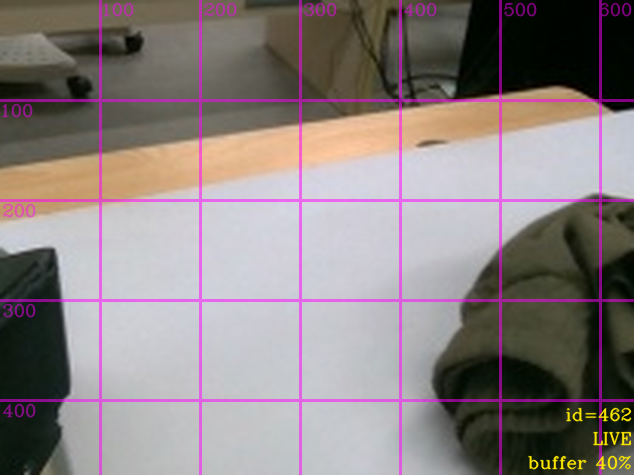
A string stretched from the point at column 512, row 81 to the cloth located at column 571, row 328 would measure 57 in.
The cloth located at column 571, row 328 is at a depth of 11 in.
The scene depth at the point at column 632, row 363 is 11 in.
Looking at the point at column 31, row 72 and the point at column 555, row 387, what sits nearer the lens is the point at column 555, row 387.
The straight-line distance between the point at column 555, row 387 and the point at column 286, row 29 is 77 in.
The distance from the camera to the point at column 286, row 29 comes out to 82 in.
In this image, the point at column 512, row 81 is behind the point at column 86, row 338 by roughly 50 in.
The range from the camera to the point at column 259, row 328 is 15 in.
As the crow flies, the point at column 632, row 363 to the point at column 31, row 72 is 69 in.
